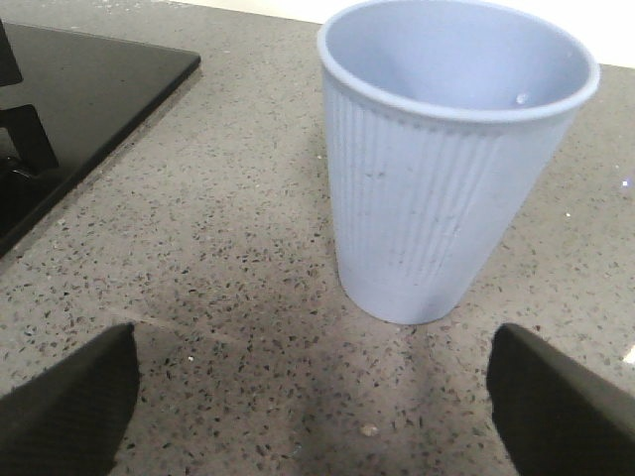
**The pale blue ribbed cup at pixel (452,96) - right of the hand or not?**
Yes

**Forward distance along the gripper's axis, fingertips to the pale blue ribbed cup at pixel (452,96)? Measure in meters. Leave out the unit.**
0.092

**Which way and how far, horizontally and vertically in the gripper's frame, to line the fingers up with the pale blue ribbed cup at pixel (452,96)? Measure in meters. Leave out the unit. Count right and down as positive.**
[0.048, -0.052]

